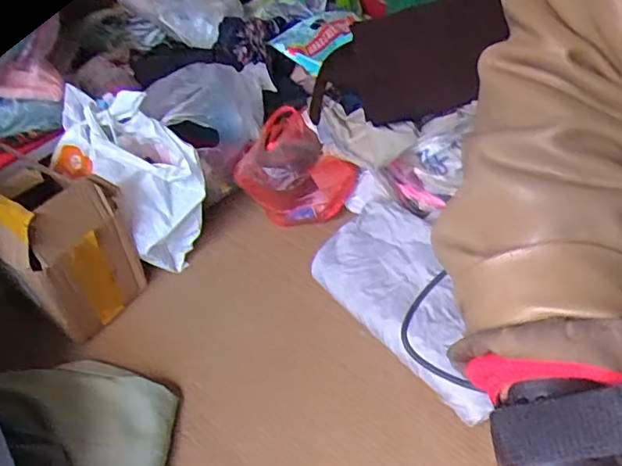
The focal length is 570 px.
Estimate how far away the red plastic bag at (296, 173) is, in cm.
95.4
